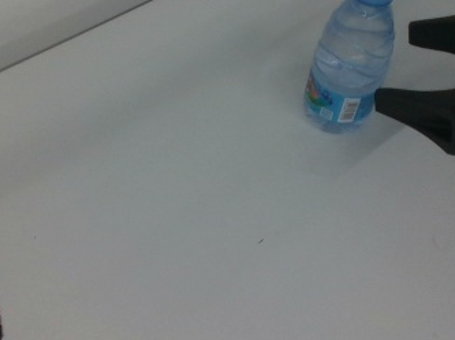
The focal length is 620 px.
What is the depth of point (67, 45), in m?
0.629
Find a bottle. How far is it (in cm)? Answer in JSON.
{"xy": [354, 48], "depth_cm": 49.7}
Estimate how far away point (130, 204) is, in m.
0.526
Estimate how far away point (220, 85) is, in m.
0.603
